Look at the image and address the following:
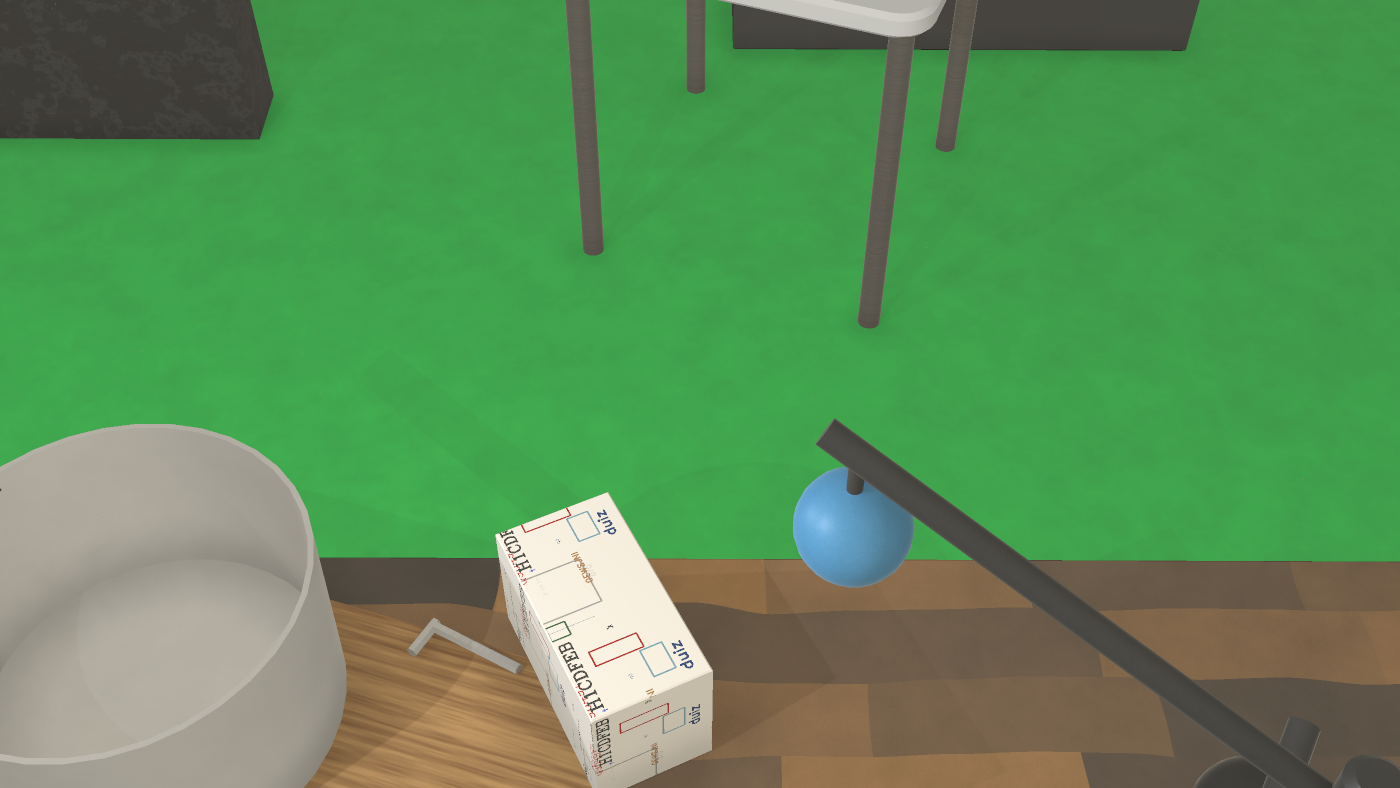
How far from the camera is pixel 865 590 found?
87.8 centimetres

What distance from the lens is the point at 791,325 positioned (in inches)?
76.48

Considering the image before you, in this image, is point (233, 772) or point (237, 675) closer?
point (233, 772)

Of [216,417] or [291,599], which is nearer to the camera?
[291,599]

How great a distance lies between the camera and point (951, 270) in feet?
6.603

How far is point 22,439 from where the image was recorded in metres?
1.810

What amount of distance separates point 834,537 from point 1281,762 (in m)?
0.102

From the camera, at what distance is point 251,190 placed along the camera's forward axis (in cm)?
211.9

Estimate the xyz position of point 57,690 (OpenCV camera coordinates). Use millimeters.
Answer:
(-345, 159, 827)

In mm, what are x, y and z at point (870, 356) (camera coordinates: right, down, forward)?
(211, -46, 1906)

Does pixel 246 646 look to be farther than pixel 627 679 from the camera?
Yes

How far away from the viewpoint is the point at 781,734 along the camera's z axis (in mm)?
815

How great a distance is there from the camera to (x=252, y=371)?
188.6 cm

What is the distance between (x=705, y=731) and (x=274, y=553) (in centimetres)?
26.4

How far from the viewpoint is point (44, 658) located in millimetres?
840

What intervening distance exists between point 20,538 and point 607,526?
313mm

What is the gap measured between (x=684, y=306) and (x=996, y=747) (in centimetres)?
120.6
